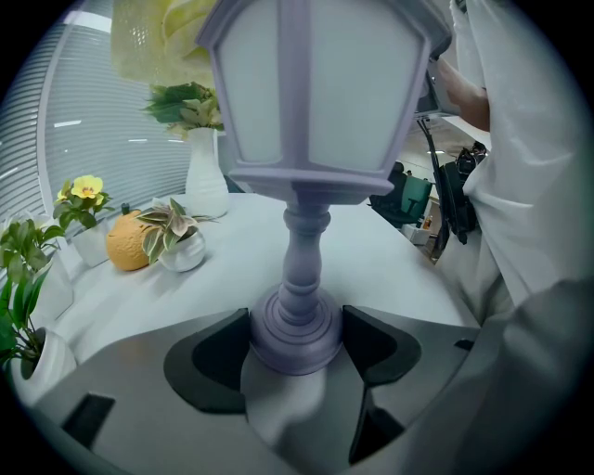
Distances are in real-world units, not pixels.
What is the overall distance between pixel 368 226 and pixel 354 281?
0.201 metres

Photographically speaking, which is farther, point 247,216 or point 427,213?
point 427,213

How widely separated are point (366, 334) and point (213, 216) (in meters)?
0.350

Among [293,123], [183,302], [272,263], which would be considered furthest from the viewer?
[272,263]

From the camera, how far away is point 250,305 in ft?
0.382

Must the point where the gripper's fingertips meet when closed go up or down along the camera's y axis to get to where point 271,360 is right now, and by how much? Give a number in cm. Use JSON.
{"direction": "down", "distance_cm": 3.0}

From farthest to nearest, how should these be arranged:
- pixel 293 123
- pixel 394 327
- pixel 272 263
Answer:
1. pixel 272 263
2. pixel 394 327
3. pixel 293 123

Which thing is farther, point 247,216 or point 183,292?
point 247,216

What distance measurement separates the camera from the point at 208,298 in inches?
4.62

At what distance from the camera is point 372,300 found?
130 millimetres

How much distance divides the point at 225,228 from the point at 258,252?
115 mm

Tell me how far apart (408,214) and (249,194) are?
7.762 feet

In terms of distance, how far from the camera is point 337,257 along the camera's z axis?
0.639ft

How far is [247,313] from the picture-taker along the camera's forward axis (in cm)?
8.9

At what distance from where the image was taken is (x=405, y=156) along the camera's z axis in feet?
7.887

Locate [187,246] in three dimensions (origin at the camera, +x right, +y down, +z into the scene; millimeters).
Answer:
(-119, 8, 129)

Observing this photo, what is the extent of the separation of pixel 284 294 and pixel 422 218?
2.693 m

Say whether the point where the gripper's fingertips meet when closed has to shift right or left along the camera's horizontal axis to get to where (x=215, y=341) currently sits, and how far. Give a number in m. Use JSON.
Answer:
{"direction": "left", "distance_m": 0.046}

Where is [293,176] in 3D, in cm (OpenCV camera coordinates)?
(-0.1, -1.7, 3.6)

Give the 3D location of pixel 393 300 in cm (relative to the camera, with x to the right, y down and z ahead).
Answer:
(10.4, 6.7, 12.9)

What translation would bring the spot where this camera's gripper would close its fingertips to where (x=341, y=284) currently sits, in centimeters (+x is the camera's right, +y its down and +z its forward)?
(4.1, -0.2, 4.0)

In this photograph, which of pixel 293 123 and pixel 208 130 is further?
pixel 208 130

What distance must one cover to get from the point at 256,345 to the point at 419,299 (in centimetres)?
18.0

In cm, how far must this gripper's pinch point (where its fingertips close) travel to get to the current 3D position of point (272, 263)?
8.0

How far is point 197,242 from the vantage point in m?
0.140

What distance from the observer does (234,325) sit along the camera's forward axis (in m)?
0.065

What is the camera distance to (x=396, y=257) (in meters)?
0.202
